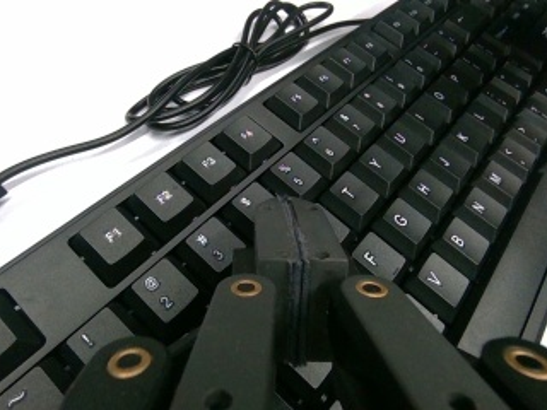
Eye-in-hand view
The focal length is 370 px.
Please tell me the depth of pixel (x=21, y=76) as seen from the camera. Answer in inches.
6.1 in
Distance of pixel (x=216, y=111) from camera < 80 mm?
No
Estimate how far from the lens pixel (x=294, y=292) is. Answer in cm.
7.7 cm
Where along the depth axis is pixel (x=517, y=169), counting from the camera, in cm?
15.4 cm
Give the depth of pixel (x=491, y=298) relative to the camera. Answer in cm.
12.0 cm
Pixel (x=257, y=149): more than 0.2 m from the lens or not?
No
